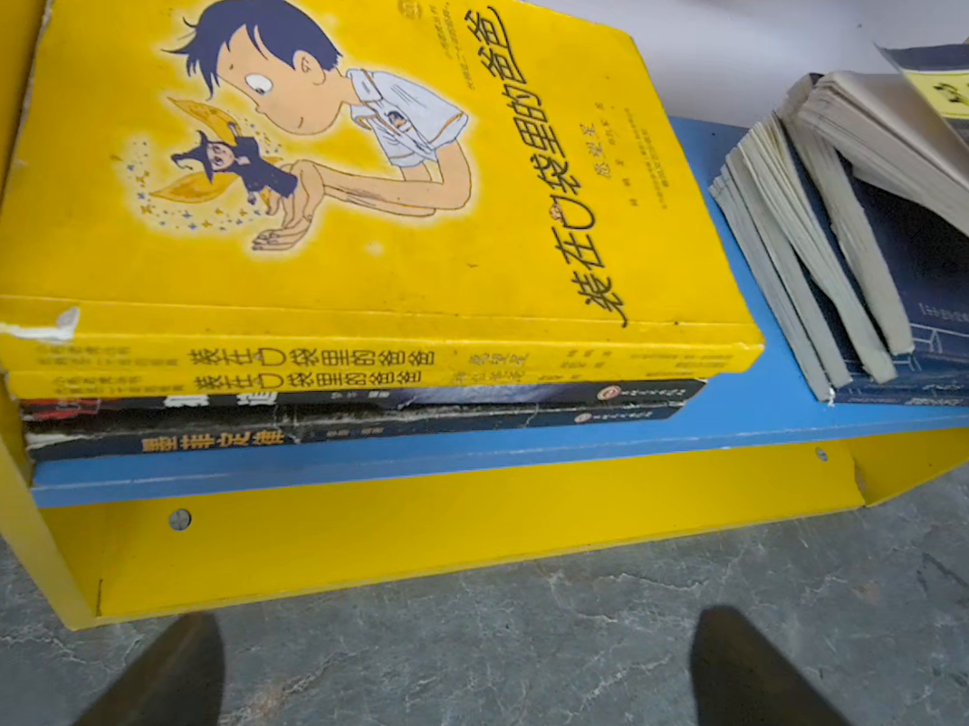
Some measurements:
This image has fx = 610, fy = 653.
Would turning the camera right swing it away from or toward the blue board at <757, 406>?
Toward
From the camera's perspective, should a hand pushing the cartoon boy at <263, 48> sideways toward the gripper start on its left or right side?
Left
